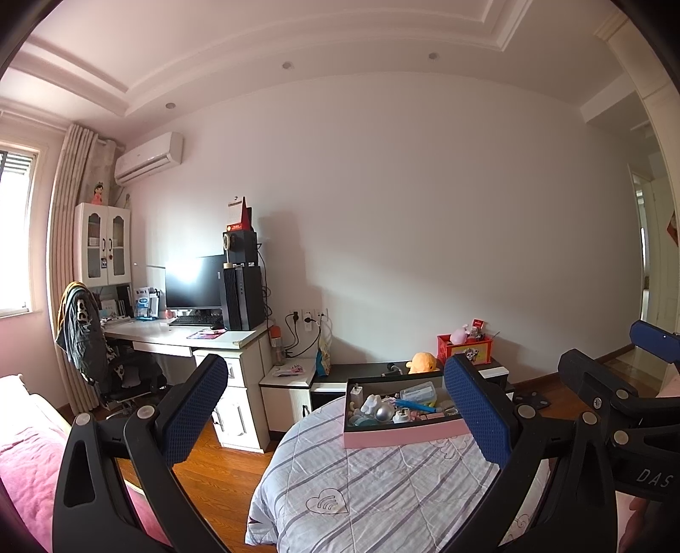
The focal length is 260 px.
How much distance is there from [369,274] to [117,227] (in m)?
2.22

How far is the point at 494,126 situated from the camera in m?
1.49

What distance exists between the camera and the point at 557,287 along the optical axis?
1.49 metres

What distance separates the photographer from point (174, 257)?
1.81m

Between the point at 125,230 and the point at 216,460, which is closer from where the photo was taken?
the point at 216,460

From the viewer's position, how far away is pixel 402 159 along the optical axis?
1.60 metres

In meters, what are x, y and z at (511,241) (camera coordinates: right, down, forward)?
(1.257, -0.271, 1.533)

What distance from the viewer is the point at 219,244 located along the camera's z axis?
69.33 inches

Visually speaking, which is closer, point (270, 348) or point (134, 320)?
point (270, 348)

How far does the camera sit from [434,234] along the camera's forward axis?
1.60 m

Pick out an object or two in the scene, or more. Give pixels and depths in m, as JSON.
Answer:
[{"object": "tray", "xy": [400, 434], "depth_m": 0.444}]

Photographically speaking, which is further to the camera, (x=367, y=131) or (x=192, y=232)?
(x=192, y=232)

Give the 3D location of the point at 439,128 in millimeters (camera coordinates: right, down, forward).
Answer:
(764, -1091, 1555)

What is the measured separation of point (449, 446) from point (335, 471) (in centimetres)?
23.0

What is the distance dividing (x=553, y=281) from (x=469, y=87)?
1.68m

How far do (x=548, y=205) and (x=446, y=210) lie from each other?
3.113 ft

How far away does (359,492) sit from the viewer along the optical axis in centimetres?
32.3

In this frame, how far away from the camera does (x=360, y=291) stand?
1.67m
